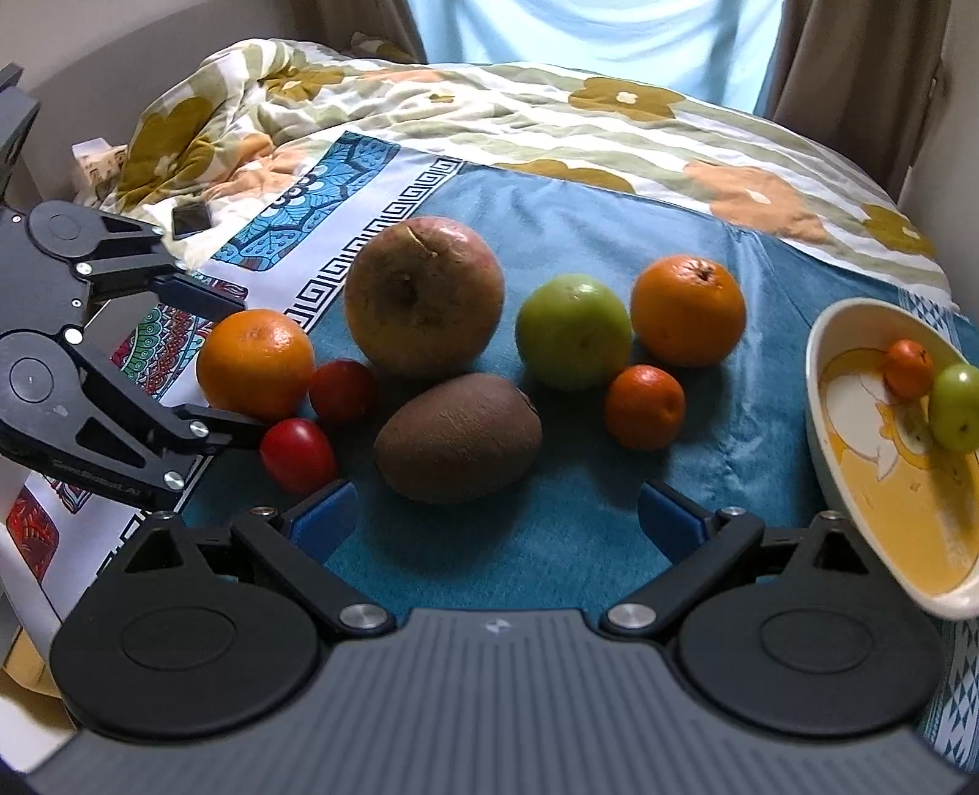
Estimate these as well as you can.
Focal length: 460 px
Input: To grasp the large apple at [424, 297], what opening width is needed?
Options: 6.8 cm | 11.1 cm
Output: 6.8 cm
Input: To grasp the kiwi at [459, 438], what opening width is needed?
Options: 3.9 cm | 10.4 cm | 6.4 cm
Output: 6.4 cm
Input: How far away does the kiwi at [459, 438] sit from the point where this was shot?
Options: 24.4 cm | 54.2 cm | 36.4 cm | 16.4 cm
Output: 16.4 cm
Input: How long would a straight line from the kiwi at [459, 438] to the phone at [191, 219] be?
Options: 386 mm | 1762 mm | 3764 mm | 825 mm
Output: 825 mm
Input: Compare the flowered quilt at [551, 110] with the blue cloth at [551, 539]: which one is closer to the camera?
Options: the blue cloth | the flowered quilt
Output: the blue cloth
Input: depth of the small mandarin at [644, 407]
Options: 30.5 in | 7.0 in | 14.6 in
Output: 7.0 in
